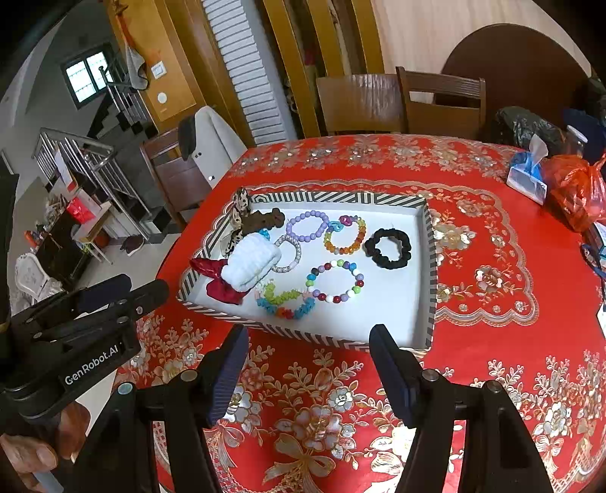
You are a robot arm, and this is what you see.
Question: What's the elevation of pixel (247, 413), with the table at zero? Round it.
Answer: 0 centimeters

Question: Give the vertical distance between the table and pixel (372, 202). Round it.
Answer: 2 centimeters

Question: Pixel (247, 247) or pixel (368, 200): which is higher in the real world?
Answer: pixel (247, 247)

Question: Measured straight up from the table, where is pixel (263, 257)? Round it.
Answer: 3 centimeters

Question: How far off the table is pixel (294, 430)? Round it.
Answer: 0 centimeters

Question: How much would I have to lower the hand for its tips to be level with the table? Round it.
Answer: 13 centimeters

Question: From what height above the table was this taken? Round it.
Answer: 25 centimeters

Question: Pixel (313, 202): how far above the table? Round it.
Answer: 2 centimeters

